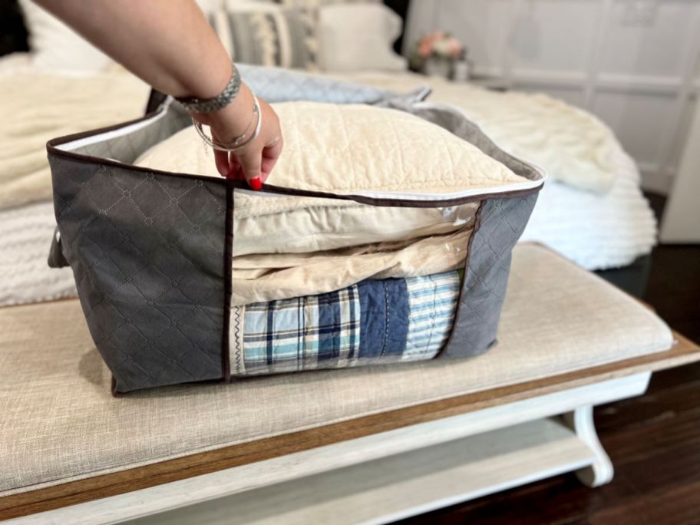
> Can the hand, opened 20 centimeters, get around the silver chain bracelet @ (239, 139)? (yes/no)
yes
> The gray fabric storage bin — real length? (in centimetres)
59.6 centimeters
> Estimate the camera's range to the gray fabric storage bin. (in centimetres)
92.2 centimeters
